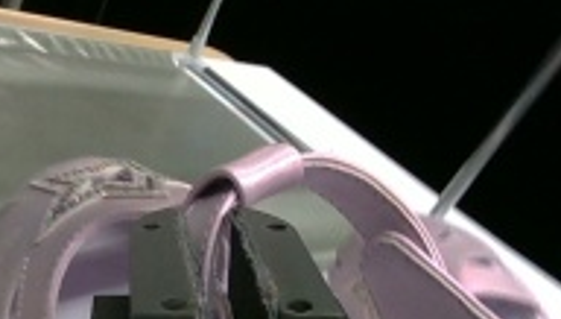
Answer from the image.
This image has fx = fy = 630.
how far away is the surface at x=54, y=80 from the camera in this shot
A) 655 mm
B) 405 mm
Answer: B
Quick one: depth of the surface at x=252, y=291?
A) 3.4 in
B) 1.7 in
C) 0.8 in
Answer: A
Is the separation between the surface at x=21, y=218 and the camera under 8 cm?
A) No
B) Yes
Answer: A
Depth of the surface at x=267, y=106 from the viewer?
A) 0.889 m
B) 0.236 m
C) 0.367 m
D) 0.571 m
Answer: D
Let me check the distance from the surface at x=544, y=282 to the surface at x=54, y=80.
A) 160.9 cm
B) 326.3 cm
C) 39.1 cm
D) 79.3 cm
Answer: C
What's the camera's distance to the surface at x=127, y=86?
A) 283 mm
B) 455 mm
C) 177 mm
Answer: B
